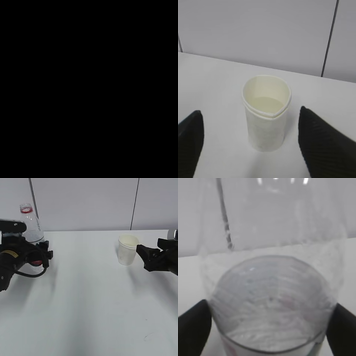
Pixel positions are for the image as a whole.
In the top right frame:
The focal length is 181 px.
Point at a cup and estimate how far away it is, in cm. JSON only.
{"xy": [266, 118], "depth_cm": 20.3}
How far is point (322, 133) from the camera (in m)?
0.089
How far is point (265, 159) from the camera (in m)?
0.251
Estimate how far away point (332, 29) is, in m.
0.364
